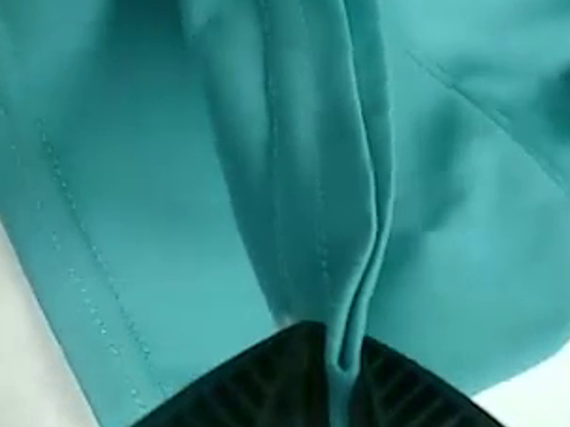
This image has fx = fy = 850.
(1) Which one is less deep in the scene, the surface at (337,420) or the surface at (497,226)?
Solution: the surface at (337,420)
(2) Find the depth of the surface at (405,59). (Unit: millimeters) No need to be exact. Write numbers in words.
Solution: one hundred ninety-two millimetres
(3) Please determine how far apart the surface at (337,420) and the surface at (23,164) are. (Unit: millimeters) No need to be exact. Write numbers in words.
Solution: ninety-five millimetres
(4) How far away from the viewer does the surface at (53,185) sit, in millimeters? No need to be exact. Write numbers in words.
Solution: one hundred eighty-seven millimetres
